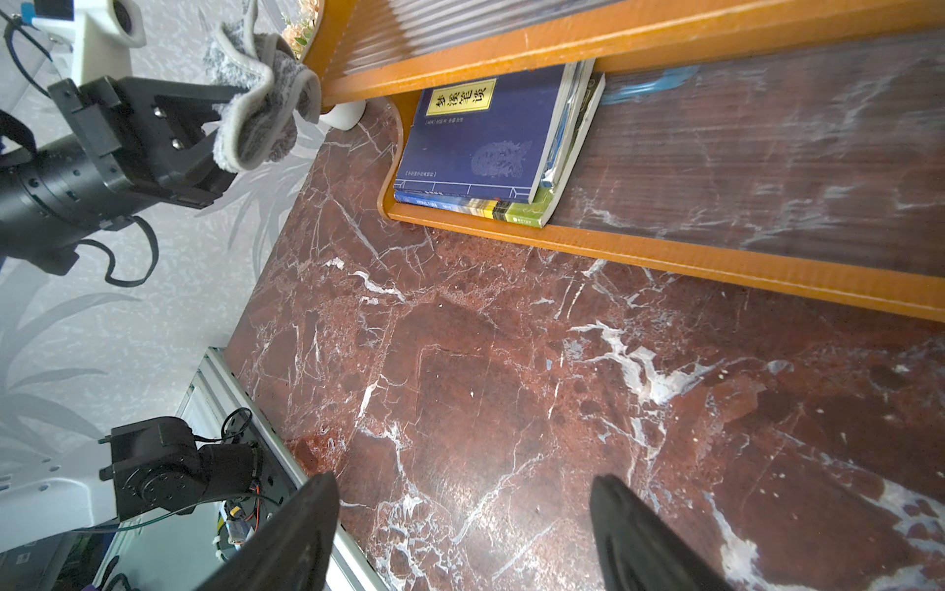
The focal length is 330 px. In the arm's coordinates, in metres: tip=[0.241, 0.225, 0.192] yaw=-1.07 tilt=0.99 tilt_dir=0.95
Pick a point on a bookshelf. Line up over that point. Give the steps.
Bookshelf: pixel (372, 56)
Spot straight below the gripper: (605, 463)
Error right in the picture ≈ -0.110 m
Error up in the picture ≈ 0.291 m
Picture right, in the arm's axes = (cos(yaw), sin(yaw)) = (cos(-1.07), sin(-1.07)) = (0.480, -0.877)
Picture up, in the arm's axes = (-sin(yaw), cos(yaw)) = (0.877, 0.480)
Move = error right × picture right + error up × picture up = -0.110 × (0.480, -0.877) + 0.291 × (0.877, 0.480) = (0.202, 0.236) m
Target = tip + move = (0.241, 0.225) + (0.202, 0.236) = (0.443, 0.461) m
Length of the move = √(0.202² + 0.236²) = 0.311 m
Lined up already (within 0.02 m)? 0.311 ≥ 0.02, so no
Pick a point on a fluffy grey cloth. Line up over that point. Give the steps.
Fluffy grey cloth: pixel (247, 60)
Spot straight below the gripper: (605, 463)
Error right in the picture ≈ -0.151 m
Error up in the picture ≈ 0.237 m
Picture right, in the arm's axes = (cos(yaw), sin(yaw)) = (cos(-1.07), sin(-1.07)) = (0.480, -0.877)
Picture up, in the arm's axes = (-sin(yaw), cos(yaw)) = (0.877, 0.480)
Move = error right × picture right + error up × picture up = -0.151 × (0.480, -0.877) + 0.237 × (0.877, 0.480) = (0.135, 0.246) m
Target = tip + move = (0.241, 0.225) + (0.135, 0.246) = (0.376, 0.471) m
Length of the move = √(0.135² + 0.246²) = 0.281 m
Lined up already (within 0.02 m)? 0.281 ≥ 0.02, so no
